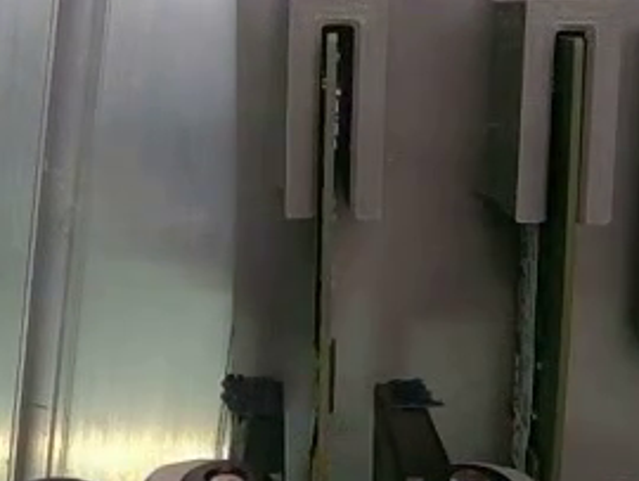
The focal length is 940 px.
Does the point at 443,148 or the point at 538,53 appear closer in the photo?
the point at 538,53

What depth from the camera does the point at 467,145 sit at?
0.549ft

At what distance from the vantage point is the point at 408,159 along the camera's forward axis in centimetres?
16.8

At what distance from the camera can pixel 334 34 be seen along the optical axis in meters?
0.142

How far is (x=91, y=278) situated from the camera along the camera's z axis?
178mm

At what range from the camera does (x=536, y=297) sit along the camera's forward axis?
164mm

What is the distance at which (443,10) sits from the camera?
16.2cm

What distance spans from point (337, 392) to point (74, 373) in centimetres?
5.1

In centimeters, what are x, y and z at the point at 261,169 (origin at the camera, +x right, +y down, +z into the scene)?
(-1.0, -1.3, 16.7)

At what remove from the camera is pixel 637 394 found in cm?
17.9

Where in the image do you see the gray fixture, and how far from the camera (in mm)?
(450,321), 174 mm

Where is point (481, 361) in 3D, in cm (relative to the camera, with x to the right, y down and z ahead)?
(3.0, 2.2, 17.6)

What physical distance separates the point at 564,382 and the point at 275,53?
0.241ft

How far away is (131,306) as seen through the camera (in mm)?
180

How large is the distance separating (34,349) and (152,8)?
0.228 feet

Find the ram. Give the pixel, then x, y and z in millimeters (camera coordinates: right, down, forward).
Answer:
(325, 302), at (1, 10, 154)

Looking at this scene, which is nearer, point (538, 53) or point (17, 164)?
point (538, 53)

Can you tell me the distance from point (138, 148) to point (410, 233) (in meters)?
0.052
